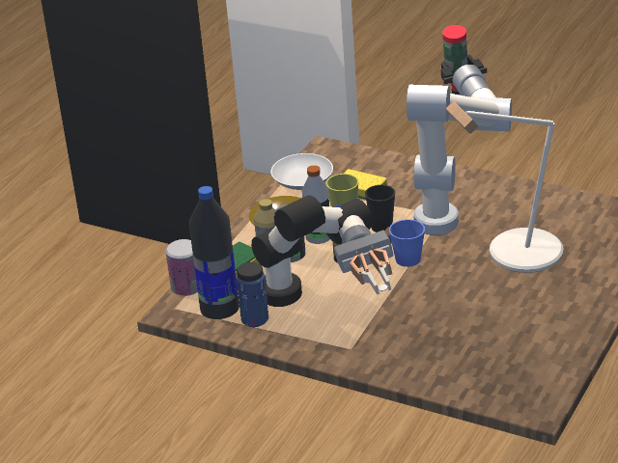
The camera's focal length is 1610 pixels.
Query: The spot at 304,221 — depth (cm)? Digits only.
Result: 336
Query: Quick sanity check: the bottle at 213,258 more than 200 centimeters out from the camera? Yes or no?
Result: Yes
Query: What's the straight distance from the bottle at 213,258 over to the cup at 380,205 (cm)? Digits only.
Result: 48
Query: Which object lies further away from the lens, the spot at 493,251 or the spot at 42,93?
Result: spot at 42,93
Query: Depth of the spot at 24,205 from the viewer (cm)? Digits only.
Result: 543
